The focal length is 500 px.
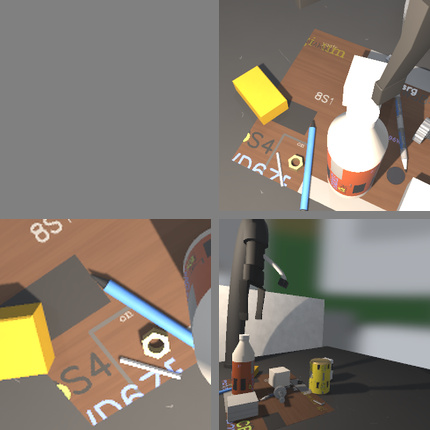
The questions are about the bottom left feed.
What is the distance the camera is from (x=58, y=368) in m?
0.406

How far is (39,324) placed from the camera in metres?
0.374

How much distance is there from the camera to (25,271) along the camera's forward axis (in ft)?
1.243

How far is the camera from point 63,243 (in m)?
0.368

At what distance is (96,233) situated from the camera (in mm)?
363
